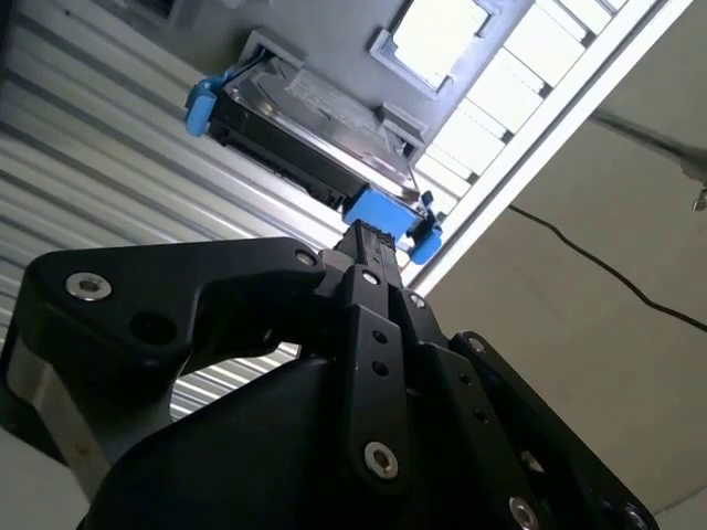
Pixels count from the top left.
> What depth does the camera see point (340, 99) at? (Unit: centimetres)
Roughly 27.0 centimetres.
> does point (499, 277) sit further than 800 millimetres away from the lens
yes
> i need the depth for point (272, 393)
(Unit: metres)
0.077 metres or so.
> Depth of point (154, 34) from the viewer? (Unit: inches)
Its depth is about 11.4 inches.
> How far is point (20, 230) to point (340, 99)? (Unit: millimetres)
Around 300 millimetres.
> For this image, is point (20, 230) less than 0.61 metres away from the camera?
yes
